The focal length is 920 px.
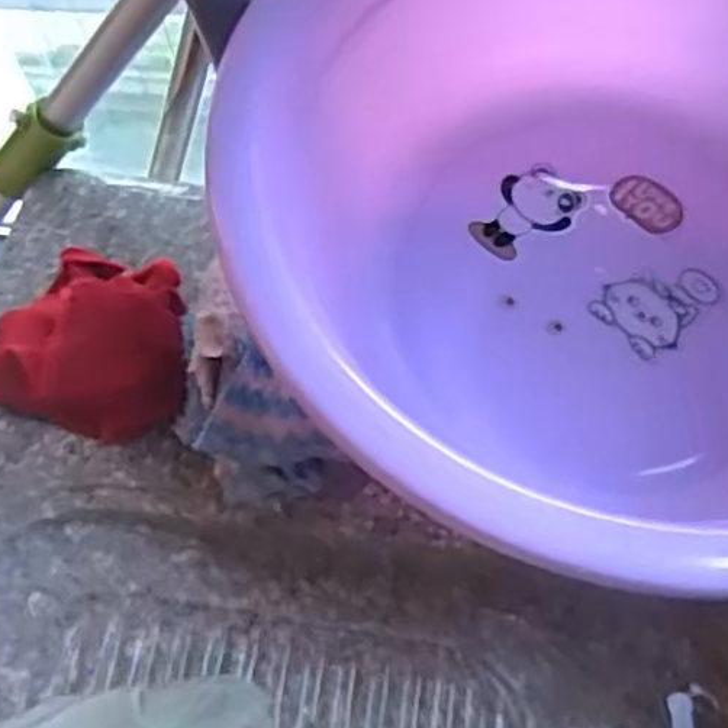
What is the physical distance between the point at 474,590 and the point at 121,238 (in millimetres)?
298

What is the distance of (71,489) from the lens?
0.510 meters

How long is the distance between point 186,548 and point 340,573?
0.085 meters

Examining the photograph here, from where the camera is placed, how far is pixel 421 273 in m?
0.551

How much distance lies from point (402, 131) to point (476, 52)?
0.228 ft

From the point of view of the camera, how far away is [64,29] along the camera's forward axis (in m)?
1.142

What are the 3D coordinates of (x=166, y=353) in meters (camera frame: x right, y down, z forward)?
(-0.102, -0.009, 0.493)

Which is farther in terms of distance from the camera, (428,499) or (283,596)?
(283,596)

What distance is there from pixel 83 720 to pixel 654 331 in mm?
353

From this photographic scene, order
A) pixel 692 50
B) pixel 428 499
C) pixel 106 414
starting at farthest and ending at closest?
pixel 692 50 > pixel 106 414 > pixel 428 499

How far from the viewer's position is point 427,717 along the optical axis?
52.7 centimetres

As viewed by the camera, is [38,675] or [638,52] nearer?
[38,675]

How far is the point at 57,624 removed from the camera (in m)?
0.511

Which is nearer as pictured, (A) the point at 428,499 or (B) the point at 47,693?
(A) the point at 428,499

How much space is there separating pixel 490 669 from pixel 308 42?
0.358 meters

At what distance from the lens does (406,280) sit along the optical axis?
1.799ft

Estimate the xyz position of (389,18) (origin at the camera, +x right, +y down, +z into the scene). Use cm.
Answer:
(1.4, -19.8, 50.2)

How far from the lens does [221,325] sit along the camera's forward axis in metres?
0.483

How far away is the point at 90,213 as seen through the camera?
0.579 meters

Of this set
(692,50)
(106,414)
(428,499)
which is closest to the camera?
(428,499)

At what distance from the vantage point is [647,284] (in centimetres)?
53.6

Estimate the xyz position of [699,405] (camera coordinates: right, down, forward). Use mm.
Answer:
(187, 21, 506)

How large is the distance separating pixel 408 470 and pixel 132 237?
0.307 meters
